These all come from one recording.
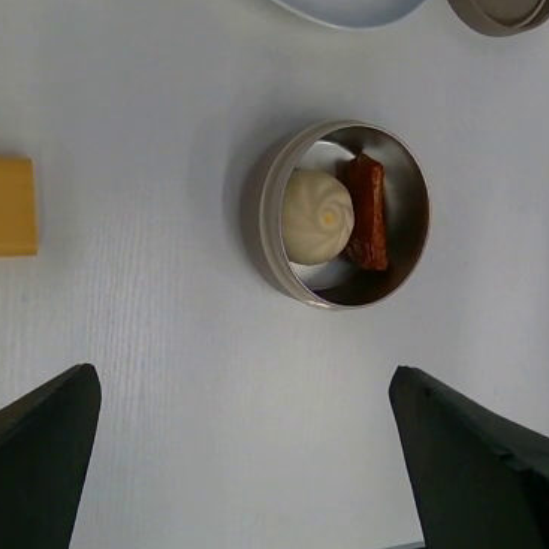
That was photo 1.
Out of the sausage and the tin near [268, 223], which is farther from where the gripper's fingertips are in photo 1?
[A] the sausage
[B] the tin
[A] the sausage
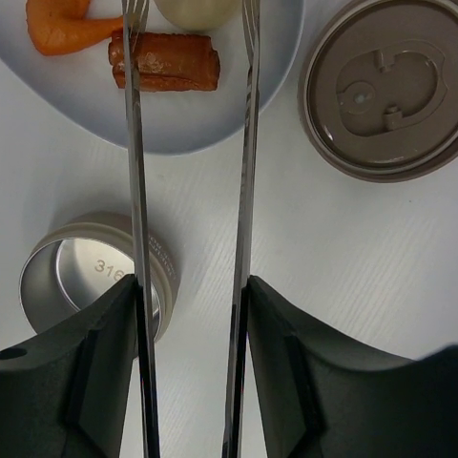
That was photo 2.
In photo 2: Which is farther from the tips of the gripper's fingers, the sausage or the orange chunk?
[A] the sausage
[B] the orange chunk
[B] the orange chunk
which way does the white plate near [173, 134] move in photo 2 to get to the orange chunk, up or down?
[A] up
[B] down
[A] up
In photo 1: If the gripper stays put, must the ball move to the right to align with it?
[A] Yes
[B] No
[B] No
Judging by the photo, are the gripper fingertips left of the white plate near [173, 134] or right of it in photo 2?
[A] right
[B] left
[A] right
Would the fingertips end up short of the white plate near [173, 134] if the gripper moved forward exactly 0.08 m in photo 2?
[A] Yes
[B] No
[A] Yes
